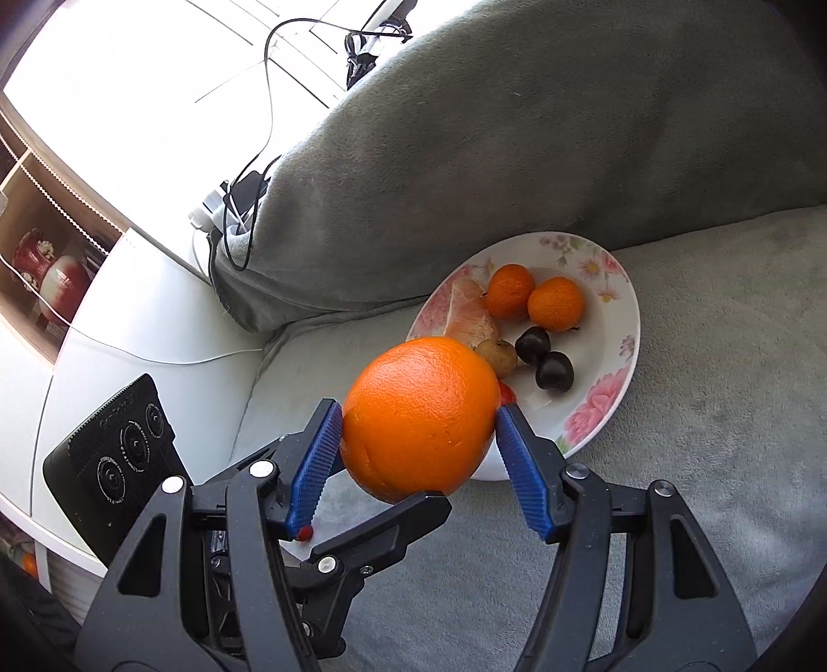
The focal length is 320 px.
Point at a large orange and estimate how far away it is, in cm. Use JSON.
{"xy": [418, 419], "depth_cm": 10.3}
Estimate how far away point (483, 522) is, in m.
0.17
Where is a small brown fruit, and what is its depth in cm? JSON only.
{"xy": [499, 356], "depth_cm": 18.7}
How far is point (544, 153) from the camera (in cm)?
15.9
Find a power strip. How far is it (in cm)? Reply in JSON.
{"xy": [217, 212], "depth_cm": 36.4}
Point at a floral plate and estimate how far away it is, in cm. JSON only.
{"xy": [620, 331], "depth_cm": 14.9}
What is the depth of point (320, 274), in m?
0.33
